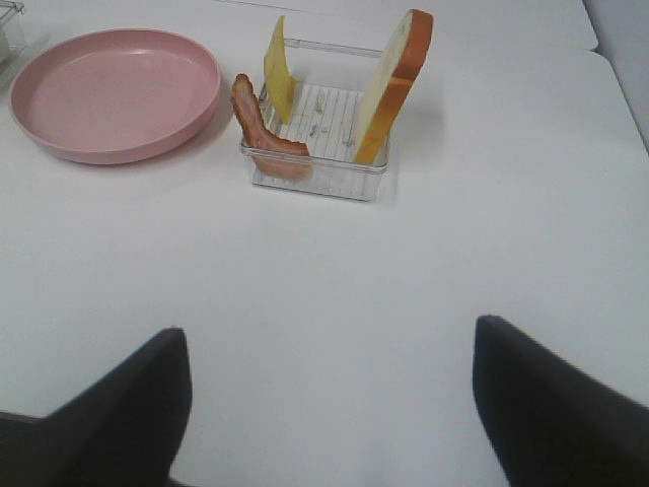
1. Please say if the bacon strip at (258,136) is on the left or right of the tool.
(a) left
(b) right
(a)
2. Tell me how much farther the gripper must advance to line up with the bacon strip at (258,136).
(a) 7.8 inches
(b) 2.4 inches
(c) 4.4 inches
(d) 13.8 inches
(d)
